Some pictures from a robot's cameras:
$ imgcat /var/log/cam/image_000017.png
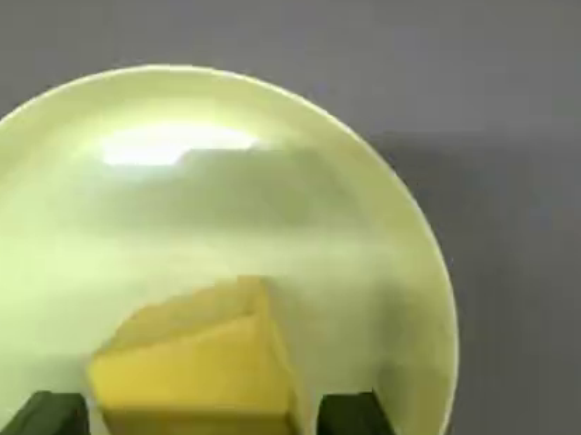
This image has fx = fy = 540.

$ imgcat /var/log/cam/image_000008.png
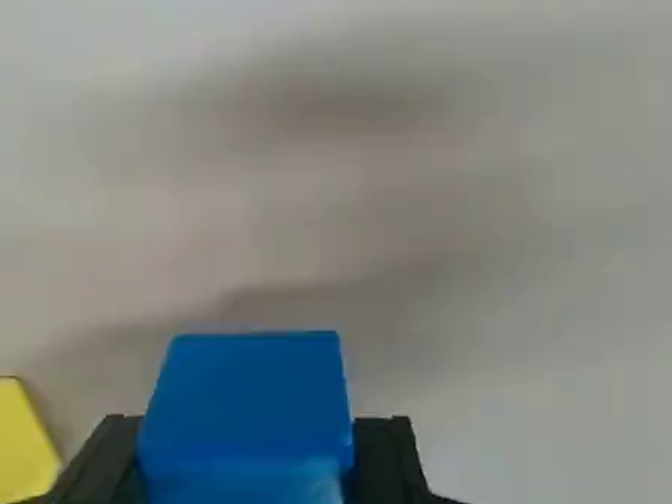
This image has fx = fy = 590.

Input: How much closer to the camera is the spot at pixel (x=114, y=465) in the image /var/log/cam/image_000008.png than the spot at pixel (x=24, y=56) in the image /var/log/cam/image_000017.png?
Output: 0.067 metres
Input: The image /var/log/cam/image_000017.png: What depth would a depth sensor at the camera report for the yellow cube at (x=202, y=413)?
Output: 0.140 metres
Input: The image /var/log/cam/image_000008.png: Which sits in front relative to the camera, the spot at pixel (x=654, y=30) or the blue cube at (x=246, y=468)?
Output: the blue cube at (x=246, y=468)
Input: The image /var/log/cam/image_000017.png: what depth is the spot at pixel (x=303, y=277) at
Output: 0.182 metres
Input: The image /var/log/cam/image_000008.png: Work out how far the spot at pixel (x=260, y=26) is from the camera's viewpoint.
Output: 0.179 metres
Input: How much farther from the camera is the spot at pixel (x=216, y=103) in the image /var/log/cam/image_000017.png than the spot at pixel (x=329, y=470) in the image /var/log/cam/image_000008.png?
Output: 0.054 metres
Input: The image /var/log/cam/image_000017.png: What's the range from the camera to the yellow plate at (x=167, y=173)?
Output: 0.178 metres
